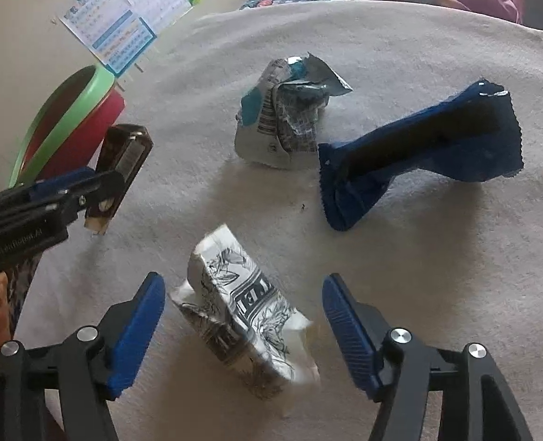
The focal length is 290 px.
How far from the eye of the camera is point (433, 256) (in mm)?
135

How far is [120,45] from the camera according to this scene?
128.6 cm

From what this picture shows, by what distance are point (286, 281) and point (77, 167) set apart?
28.5 centimetres

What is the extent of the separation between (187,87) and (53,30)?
4.843 ft

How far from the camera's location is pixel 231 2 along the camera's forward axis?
175.7 cm

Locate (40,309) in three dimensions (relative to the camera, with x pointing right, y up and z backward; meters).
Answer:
(-0.243, -0.101, -0.221)

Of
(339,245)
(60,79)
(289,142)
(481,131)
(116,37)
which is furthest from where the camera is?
(116,37)

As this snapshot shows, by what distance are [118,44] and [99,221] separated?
168.8 centimetres

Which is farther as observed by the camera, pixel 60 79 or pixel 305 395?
pixel 60 79

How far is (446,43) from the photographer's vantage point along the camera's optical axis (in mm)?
188

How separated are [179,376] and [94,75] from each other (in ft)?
1.15

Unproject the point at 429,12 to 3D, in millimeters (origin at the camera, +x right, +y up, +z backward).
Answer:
(175, 214, -209)

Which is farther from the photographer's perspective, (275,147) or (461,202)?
(275,147)

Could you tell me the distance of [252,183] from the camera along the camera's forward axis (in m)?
0.19

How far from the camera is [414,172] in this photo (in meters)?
0.16

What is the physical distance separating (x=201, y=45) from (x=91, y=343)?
14.09 inches

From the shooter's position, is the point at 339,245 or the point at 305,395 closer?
the point at 305,395

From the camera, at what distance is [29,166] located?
0.763 feet

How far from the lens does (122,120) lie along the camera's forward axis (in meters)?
0.30

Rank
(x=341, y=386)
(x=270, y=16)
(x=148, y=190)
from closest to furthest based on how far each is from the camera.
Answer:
(x=341, y=386), (x=148, y=190), (x=270, y=16)

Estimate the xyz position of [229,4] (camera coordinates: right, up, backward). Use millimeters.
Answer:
(-287, 1677, -1750)

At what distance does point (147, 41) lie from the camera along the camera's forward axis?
1.41 metres

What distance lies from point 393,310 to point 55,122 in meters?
0.56
